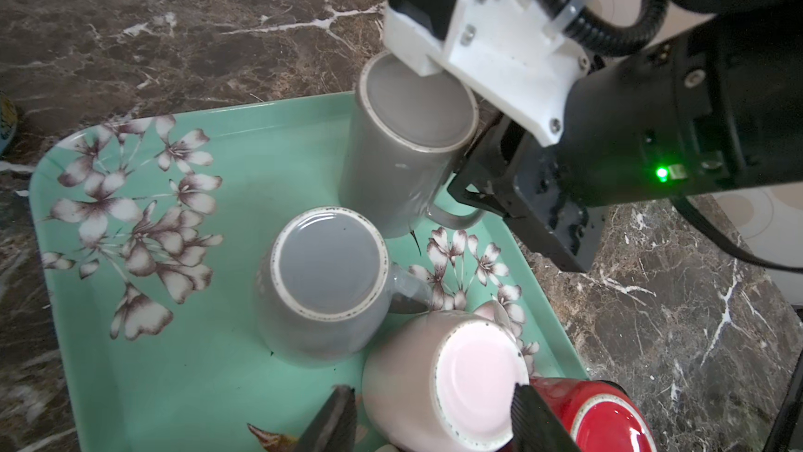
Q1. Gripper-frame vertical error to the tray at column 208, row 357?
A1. down 7 cm

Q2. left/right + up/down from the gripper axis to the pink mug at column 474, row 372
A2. right 2 cm, down 4 cm

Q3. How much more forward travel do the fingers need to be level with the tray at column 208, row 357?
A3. 8 cm

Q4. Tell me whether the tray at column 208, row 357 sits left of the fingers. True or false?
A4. true

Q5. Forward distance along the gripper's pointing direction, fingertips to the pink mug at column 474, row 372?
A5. 4 cm

